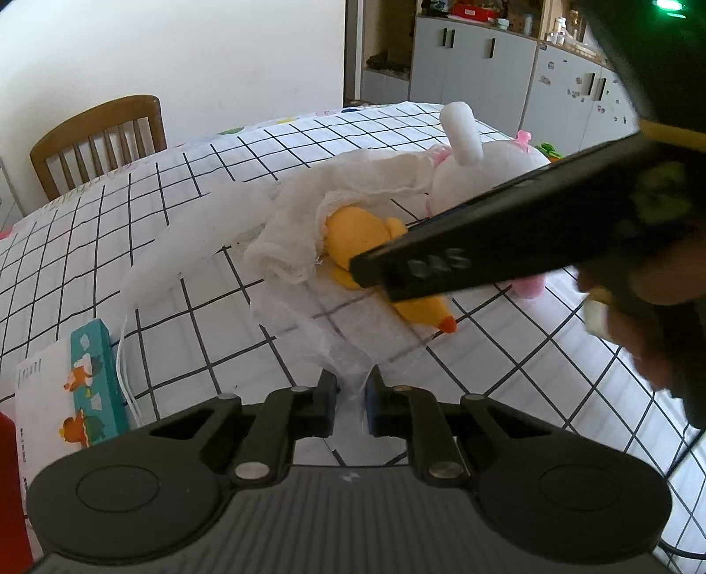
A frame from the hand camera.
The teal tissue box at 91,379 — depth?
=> 13.2 centimetres.
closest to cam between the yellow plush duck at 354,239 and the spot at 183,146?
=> The yellow plush duck at 354,239.
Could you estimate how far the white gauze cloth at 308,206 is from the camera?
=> 21.5 centimetres.
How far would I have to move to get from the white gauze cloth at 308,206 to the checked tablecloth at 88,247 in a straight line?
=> 21.6 centimetres.
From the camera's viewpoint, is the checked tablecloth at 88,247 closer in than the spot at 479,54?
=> Yes.
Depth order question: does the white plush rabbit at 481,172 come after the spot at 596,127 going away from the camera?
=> No.
